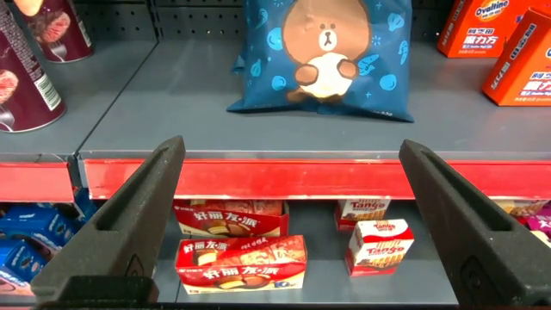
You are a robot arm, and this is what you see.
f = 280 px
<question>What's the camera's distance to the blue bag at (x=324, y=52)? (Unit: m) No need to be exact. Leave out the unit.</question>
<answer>0.27</answer>
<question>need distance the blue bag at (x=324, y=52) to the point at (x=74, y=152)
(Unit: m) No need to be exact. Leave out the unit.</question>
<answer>0.27</answer>
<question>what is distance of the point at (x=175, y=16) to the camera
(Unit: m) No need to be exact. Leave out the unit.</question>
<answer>0.47</answer>
